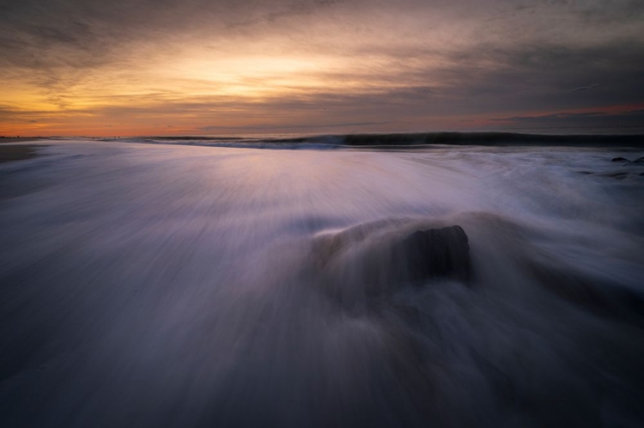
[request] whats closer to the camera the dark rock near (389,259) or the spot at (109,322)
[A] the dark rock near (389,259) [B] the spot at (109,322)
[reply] [B]
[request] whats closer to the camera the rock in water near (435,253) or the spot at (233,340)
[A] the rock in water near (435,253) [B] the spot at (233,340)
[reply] [B]
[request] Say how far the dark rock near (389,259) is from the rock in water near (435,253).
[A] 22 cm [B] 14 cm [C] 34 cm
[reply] [C]
